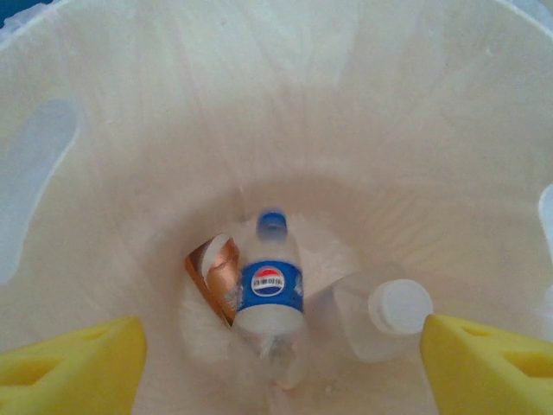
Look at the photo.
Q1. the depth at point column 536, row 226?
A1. roughly 16.9 cm

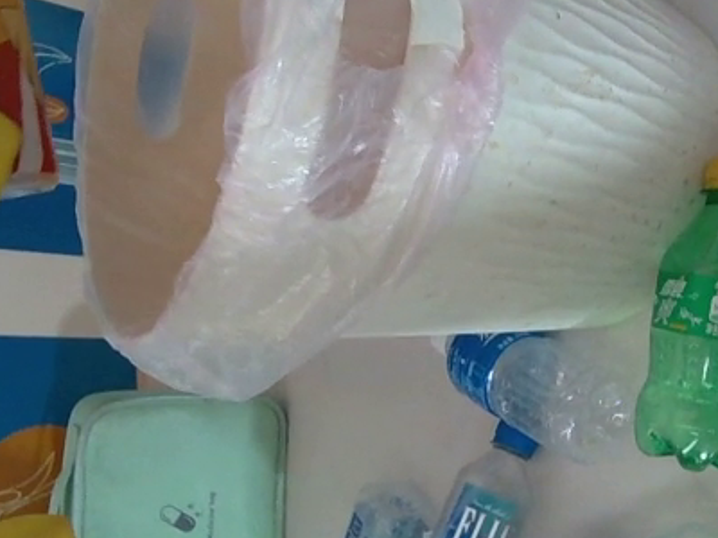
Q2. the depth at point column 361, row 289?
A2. roughly 26.8 cm

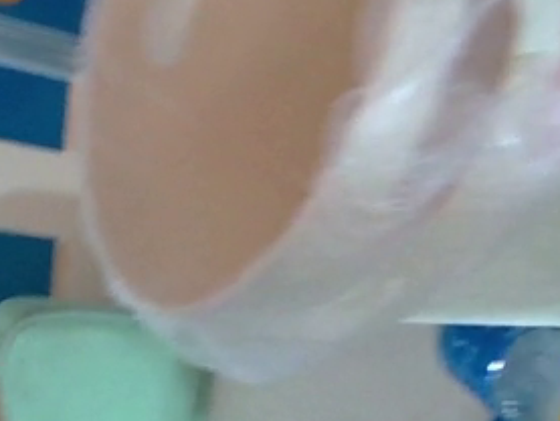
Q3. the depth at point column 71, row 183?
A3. roughly 96.1 cm

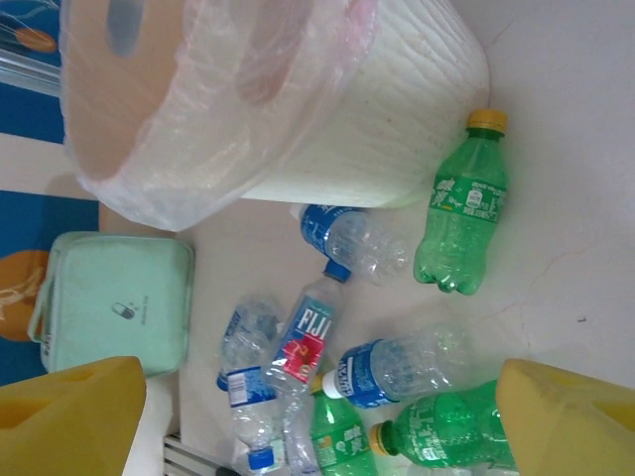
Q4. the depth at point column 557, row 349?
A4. roughly 31.6 cm

